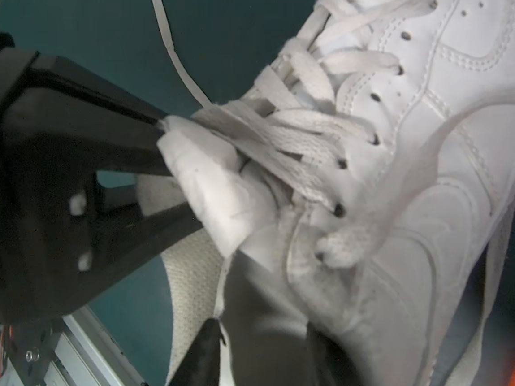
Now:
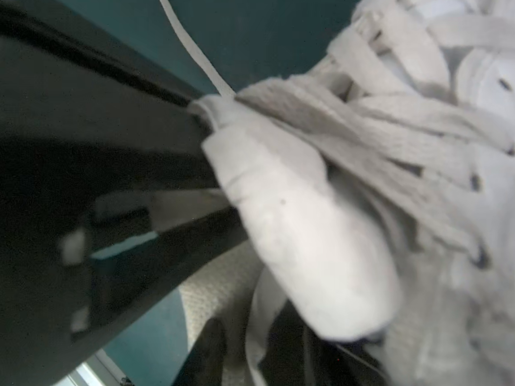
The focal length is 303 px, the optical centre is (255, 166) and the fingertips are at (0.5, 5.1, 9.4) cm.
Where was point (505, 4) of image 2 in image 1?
[378, 41]
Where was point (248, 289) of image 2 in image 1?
[217, 267]
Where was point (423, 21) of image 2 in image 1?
[320, 58]
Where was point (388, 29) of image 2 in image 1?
[295, 65]
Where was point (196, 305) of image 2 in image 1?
[177, 277]
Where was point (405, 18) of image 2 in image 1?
[307, 57]
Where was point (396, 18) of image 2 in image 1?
[300, 57]
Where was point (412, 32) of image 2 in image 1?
[310, 67]
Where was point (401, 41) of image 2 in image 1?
[304, 73]
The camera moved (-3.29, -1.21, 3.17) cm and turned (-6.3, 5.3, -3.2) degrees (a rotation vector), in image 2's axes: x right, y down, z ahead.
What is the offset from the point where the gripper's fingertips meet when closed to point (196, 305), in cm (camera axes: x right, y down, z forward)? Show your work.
Match in image 1: (177, 277)
Lens distortion: small
With the camera's turn undone = (177, 277) rotated by (6.3, -5.3, 3.2) degrees = (144, 238)
Disparity in y = 238 - 305 = -67 px
Pixels from centre = 238 - 166 = 72 px
Depth = (focal length * move down - pixels from centre * move ahead) / disparity = (303 * (-1.21) - 72 * 3.17) / (-67) = (-366.63 - 228.24) / (-67) = -594.87 / (-67) = 8.9 cm
Right of the camera: about -1.7 cm
Down from the camera: about 3.8 cm
Offset = (right, down, depth) - fingertips = (-1.7, 3.8, 8.9) - (0.5, 5.1, 9.4) = (-2.2, -1.3, -0.5) cm
Is that point where the fingertips would close? maybe
